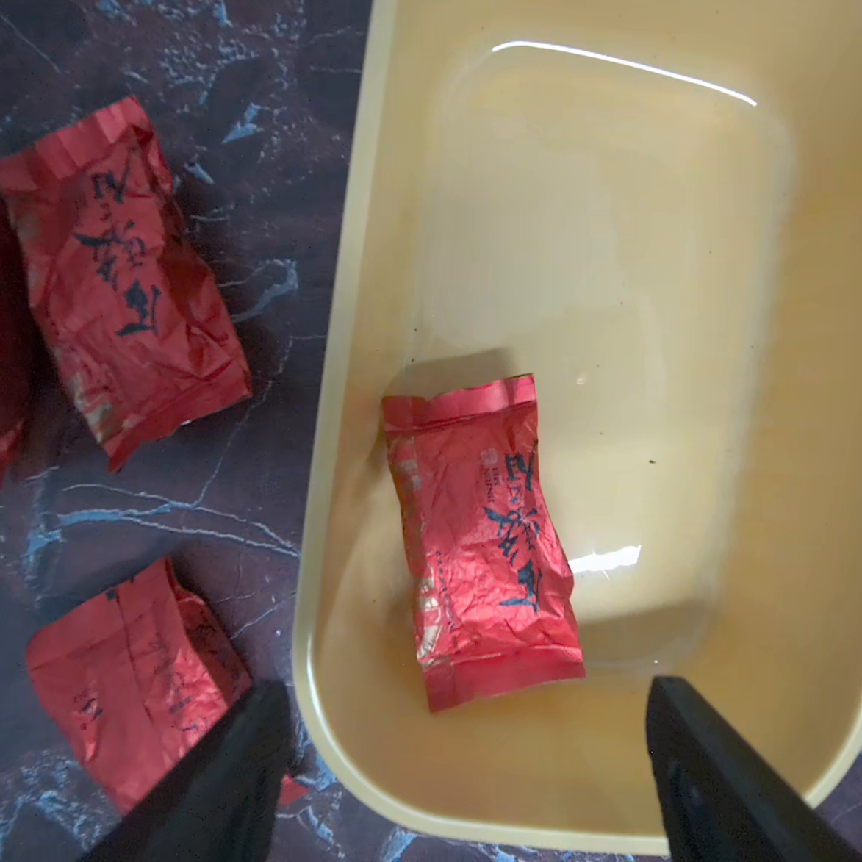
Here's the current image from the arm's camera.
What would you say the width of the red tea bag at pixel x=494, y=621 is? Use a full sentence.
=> A grasp on the red tea bag at pixel x=494, y=621 requires a jaw opening of about 49 mm.
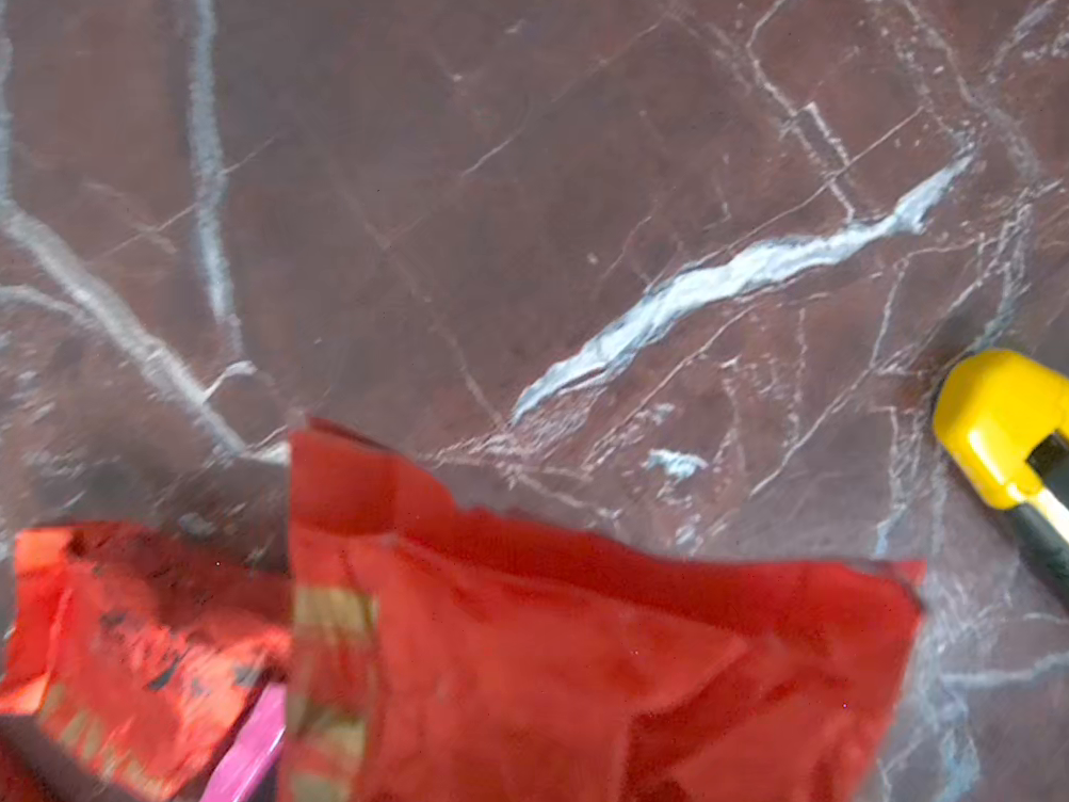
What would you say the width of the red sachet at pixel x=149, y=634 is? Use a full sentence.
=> A grasp on the red sachet at pixel x=149, y=634 requires a jaw opening of about 62 mm.
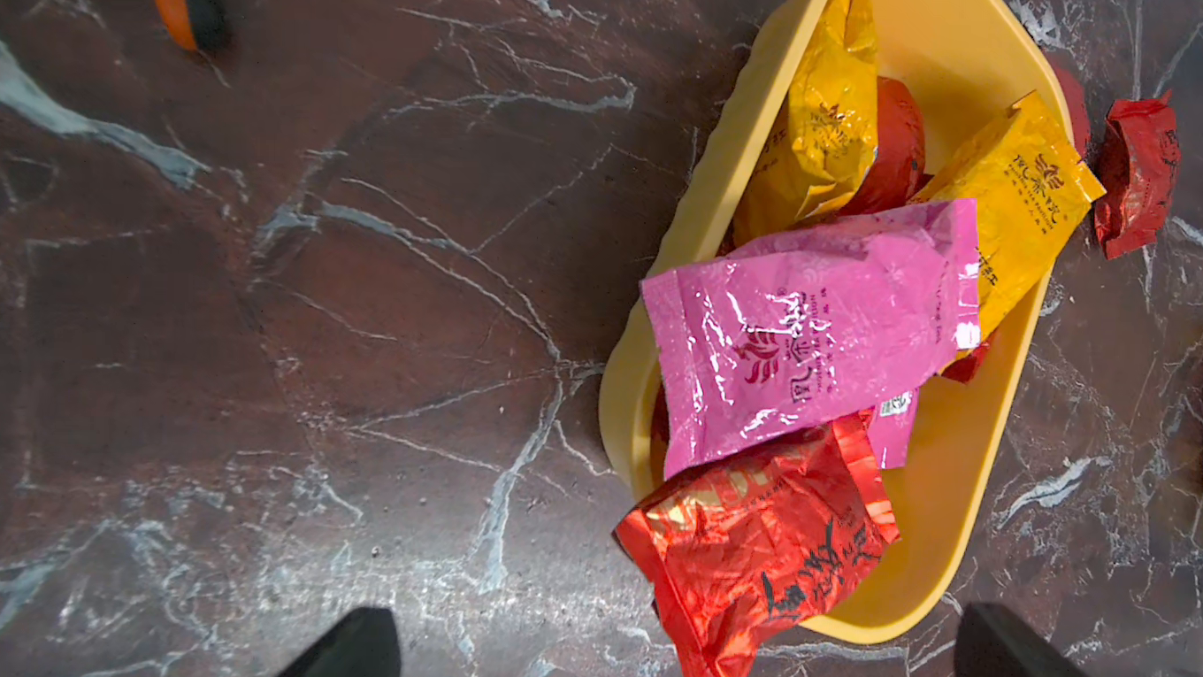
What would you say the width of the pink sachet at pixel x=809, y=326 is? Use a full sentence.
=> A grasp on the pink sachet at pixel x=809, y=326 requires a jaw opening of about 54 mm.
